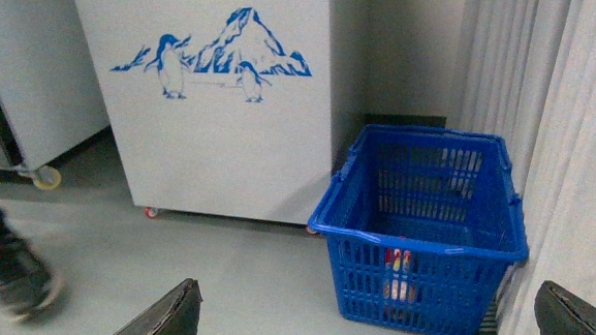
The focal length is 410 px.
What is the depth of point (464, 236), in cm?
99.0
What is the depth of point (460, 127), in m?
1.301
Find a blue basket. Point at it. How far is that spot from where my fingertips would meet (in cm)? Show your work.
Where the fingertips would meet: at (363, 296), depth ≈ 10.0 cm
Blue basket: at (418, 216), depth ≈ 104.4 cm
Ahead = object depth − fingertip depth = 104.4 − 10.0 = 94.4 cm
Right of the fingertips ≈ 21.5 cm
Down from the fingertips ≈ 1.1 cm
Distance = √(ahead² + right² + down²) = √(94.4² + 21.5² + 1.1²) = 96.8 cm
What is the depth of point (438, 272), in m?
0.670
